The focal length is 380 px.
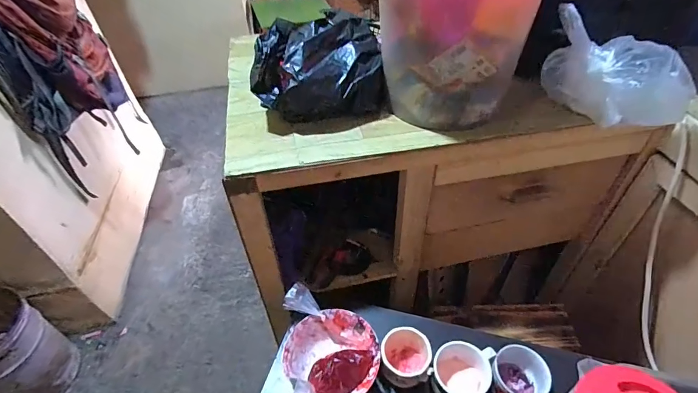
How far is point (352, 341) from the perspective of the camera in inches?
25.90

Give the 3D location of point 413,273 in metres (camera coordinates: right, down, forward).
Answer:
(0.143, 0.171, 0.843)

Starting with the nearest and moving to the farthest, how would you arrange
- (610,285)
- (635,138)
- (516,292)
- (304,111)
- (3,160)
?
(304,111), (635,138), (610,285), (516,292), (3,160)

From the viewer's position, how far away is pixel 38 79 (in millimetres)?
1304

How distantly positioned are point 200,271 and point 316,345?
4.208ft

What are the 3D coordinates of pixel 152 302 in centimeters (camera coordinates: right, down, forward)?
(-82.9, 45.0, 165.1)

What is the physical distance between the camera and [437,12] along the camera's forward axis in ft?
1.689

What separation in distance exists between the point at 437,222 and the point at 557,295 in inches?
20.65

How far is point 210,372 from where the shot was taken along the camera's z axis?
56.19 inches

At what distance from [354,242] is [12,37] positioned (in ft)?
4.270

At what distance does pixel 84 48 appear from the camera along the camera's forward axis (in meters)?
1.410

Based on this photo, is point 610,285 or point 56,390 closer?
point 610,285

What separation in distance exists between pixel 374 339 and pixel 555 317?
1.427ft

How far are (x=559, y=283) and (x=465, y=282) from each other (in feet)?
0.894

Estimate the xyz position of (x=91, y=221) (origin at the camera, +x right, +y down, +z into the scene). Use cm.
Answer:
(-102.6, 9.9, 156.7)

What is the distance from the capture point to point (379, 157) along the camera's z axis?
1.978ft

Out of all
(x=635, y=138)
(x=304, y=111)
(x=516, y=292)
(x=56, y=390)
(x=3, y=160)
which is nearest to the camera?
(x=304, y=111)

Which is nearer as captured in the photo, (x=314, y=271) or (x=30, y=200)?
(x=314, y=271)

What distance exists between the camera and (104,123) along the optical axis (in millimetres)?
1607

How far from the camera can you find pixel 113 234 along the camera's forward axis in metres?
1.730

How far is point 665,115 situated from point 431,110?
1.215ft

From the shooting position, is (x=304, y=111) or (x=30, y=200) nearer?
(x=304, y=111)

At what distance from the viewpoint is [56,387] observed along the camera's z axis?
54.77 inches
